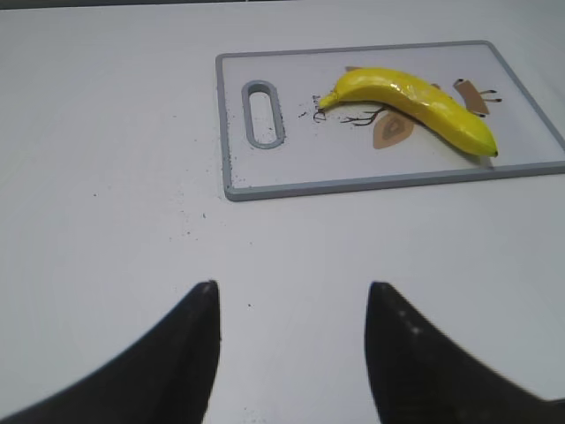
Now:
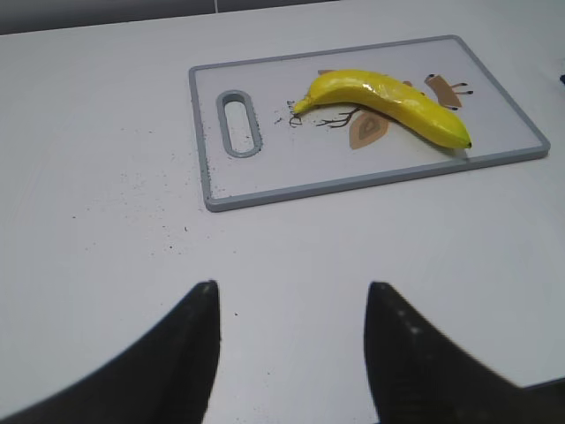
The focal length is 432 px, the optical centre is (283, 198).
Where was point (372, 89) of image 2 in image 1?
[400, 90]
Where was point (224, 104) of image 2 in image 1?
[249, 94]
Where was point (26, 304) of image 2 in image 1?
[43, 278]
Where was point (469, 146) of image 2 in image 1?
[495, 154]
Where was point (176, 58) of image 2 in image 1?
[203, 44]
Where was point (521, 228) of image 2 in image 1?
[542, 241]
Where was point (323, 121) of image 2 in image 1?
[348, 118]
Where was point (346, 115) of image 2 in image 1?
[371, 114]
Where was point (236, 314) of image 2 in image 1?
[249, 305]
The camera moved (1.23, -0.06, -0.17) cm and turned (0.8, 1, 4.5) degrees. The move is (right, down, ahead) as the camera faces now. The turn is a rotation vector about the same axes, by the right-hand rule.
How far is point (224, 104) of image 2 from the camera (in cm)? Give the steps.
Match in image 1: (249, 94)
Lens distortion: small
Corrected for the turn = (249, 94) rotated by (-0.8, -1, -4.5) degrees = (234, 103)
Shift in x = 234 - 224 = 10 px
Pixels from centre = 234 - 283 = -49 px
Depth = (focal length * move right - pixels from centre * move ahead) / shift = (432 * 1.23 - (-49) * (-0.17)) / 10 = (531.36 - 8.33) / 10 = 523.03 / 10 = 52.3 cm
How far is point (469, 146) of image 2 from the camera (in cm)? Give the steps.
Match in image 1: (495, 154)
Lens distortion: small
Corrected for the turn = (495, 154) rotated by (-0.8, -1, -4.5) degrees = (482, 144)
Shift in x = 482 - 469 = 13 px
Pixels from centre = 482 - 283 = 199 px
Depth = (focal length * move right - pixels from centre * move ahead) / shift = (432 * 1.23 - 199 * (-0.17)) / 13 = (531.36 - (-33.83)) / 13 = 565.19 / 13 = 43.5 cm
